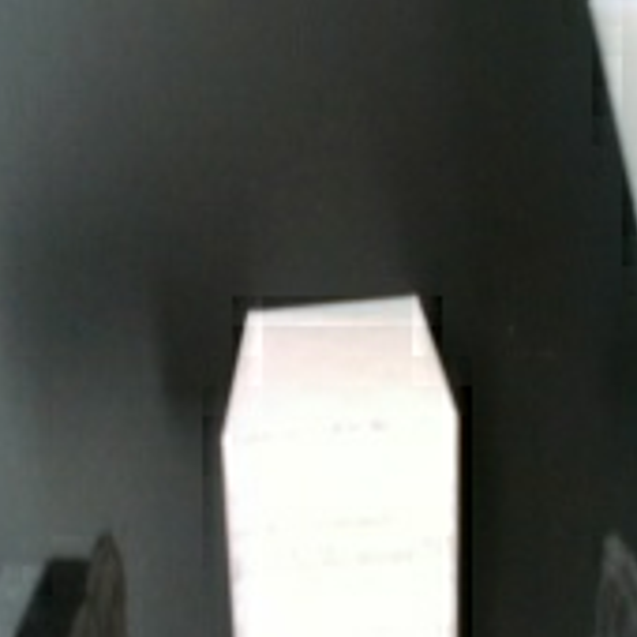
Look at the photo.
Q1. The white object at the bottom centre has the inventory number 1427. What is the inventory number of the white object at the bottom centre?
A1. 1427

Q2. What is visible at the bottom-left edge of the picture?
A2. A gripper finger

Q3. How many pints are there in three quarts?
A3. There are six pints in three quarts.

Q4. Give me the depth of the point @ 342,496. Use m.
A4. ~0.079 m

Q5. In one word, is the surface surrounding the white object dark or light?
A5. Dark

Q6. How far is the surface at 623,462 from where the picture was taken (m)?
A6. ~0.112 m

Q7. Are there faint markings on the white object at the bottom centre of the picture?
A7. Yes, there are faint markings.

